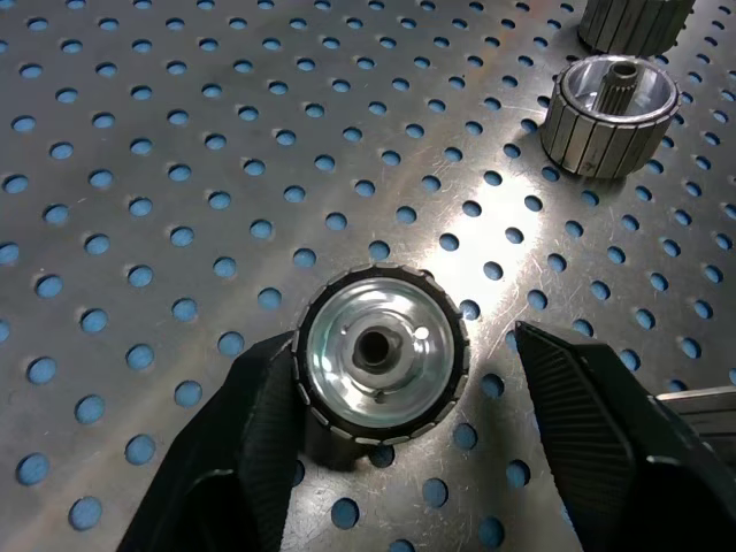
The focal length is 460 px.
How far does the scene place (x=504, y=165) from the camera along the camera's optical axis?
15.5cm

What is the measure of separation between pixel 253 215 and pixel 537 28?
0.494 ft

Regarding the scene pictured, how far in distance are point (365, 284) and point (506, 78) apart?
12.5 centimetres

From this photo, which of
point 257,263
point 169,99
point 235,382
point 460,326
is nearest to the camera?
point 235,382

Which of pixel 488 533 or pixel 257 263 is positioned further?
pixel 257 263

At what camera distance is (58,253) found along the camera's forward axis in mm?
124

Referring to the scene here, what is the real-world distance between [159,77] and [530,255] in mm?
139

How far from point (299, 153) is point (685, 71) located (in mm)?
170

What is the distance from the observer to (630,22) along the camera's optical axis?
180 mm

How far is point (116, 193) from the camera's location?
0.14 metres

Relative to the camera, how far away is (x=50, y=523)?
9.6cm

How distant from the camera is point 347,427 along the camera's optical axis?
93mm

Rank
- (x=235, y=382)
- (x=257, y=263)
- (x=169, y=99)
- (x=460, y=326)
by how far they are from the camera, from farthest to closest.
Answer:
1. (x=169, y=99)
2. (x=257, y=263)
3. (x=460, y=326)
4. (x=235, y=382)

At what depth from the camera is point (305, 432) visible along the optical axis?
0.347 ft

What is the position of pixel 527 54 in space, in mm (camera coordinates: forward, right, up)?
(185, 65, 92)

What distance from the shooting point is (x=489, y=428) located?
0.11 metres

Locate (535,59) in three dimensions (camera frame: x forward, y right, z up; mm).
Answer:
(185, 68, 90)

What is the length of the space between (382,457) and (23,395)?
8.6cm

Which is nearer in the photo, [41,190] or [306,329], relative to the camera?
[306,329]

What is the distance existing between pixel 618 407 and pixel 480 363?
0.05m

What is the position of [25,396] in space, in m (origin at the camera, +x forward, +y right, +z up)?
(0.106, -0.081, -0.028)

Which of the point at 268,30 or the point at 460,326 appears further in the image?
the point at 268,30

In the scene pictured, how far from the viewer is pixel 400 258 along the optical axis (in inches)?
5.26
